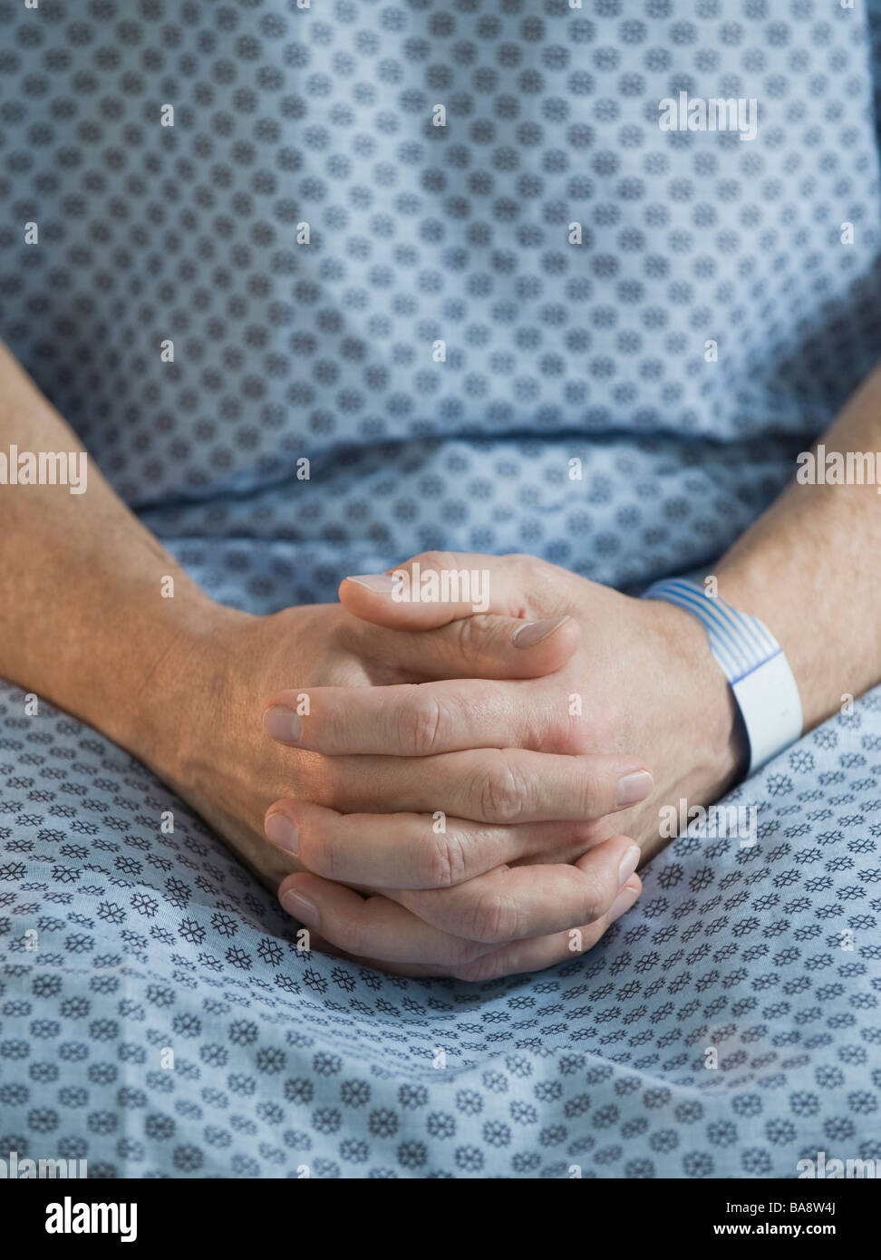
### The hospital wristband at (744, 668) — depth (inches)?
20.7 in

